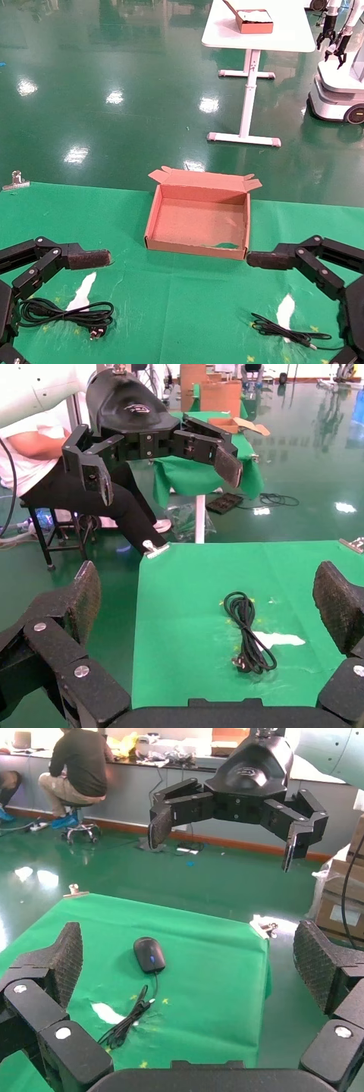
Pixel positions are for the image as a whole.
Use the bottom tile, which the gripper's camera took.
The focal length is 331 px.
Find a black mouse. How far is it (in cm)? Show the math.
Position in the image: (150, 954)
Edges: (137, 960), (161, 950)
Size in pixels = sqrt((161 - 137)**2 + (960 - 950)**2) = 26 px
Physical size ~ 5.8 cm
Distance = focal length * physical size / size in pixels = 331 * 5.8 / 26 = 73.8 cm
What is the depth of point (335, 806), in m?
2.455
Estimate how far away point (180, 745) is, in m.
2.863
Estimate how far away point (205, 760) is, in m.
2.799
